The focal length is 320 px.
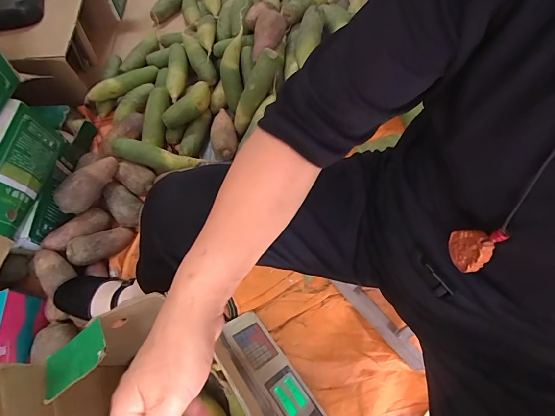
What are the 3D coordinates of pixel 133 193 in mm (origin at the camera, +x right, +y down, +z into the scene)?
(-364, -37, 818)

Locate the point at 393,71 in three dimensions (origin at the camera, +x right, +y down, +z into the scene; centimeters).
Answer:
(8.2, -9.6, 22.7)

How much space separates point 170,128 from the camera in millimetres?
860

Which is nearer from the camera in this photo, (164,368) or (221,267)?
(164,368)

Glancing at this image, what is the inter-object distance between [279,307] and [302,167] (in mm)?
504

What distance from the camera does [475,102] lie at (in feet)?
0.710

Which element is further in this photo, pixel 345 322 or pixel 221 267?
pixel 345 322

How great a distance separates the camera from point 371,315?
0.698m

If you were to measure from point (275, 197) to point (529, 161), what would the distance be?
0.568 feet

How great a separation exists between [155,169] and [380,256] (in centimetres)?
64.0

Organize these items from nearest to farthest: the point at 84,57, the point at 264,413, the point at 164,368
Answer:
the point at 164,368 → the point at 264,413 → the point at 84,57

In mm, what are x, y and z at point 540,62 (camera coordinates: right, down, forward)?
(141, -79, 174)

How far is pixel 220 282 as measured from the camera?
24.3cm

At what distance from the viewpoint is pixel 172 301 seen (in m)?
0.229

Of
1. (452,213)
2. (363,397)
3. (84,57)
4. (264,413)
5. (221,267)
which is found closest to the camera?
(221,267)

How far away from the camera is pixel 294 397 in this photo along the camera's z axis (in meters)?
0.613

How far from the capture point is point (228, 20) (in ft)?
3.223

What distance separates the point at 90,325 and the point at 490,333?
421mm

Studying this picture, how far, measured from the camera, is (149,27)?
3.943 feet

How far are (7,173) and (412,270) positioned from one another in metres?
0.725

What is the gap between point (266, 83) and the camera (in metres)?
0.843

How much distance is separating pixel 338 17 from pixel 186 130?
544mm

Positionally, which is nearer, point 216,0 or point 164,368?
point 164,368
